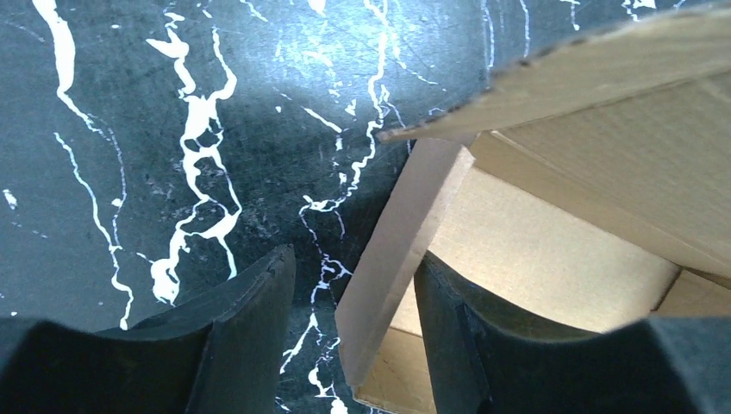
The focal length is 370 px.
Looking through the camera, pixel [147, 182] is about 148mm away.
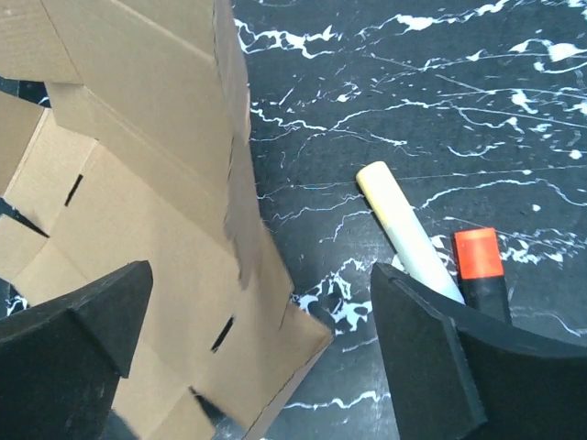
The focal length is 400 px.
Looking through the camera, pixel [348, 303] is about 291mm away.
